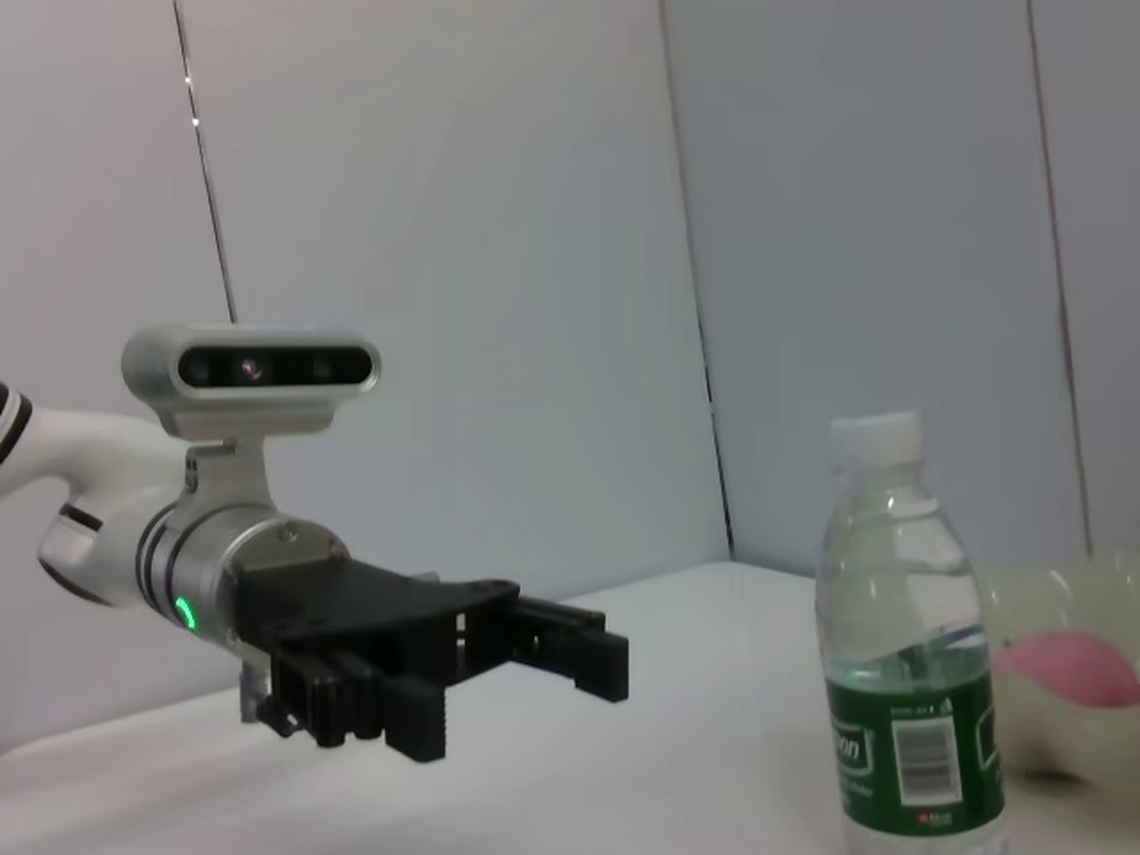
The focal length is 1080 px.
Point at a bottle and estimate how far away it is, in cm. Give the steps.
Position in the image: (909, 677)
Endpoints: (821, 648), (987, 628)
Span in pixels = √((987 − 821)² + (648 − 628)²) = 167 px
True span ≈ 5.9 cm
Distance from the camera = focal length × true span / span in pixels = 1080 × 5.9 / 167 = 38.2 cm
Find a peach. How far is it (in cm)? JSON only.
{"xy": [1069, 668], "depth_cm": 46.1}
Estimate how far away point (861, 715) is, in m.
0.387
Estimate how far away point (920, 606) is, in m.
0.382
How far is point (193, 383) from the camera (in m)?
0.413
